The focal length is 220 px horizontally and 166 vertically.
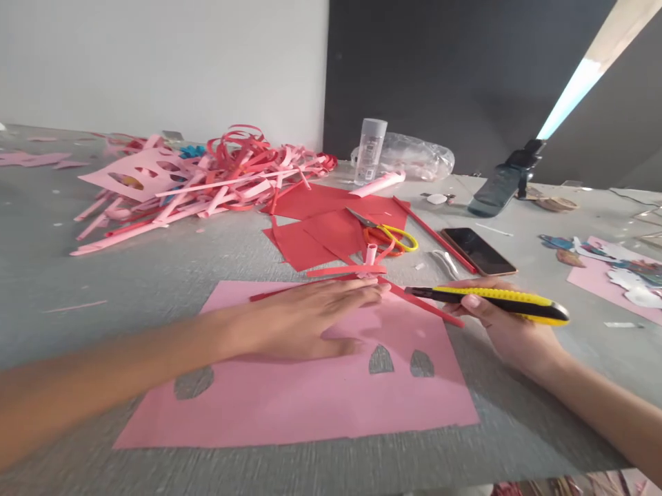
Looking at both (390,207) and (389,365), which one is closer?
(389,365)

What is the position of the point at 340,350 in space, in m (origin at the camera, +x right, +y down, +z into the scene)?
(0.011, 0.145, 0.231)

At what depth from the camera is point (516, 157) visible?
1.309 feet

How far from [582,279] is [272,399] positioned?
55.5 centimetres

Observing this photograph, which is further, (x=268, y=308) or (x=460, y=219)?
(x=460, y=219)

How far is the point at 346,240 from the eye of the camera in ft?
1.295

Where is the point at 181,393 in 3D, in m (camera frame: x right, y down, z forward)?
(-0.134, 0.175, 0.222)

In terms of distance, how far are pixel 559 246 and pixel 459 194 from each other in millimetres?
326

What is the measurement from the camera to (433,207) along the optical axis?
0.541m

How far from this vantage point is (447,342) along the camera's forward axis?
0.247m

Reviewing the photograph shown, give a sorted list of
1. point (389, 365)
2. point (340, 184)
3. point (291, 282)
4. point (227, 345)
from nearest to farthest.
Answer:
point (227, 345) → point (389, 365) → point (291, 282) → point (340, 184)

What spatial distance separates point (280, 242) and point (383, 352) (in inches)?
10.87

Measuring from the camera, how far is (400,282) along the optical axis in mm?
326

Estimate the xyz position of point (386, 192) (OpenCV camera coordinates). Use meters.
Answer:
(0.154, -0.204, 0.584)

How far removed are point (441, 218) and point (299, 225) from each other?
33.0 centimetres

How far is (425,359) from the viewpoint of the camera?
233mm

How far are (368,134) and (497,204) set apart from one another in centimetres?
39.2

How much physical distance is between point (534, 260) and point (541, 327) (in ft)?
0.974

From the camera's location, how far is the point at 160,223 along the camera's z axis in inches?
16.19

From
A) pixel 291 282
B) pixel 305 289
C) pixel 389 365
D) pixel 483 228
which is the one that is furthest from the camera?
pixel 483 228

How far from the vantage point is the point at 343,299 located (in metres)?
0.259

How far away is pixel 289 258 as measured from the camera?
36.8 centimetres

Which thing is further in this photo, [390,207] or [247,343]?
[390,207]
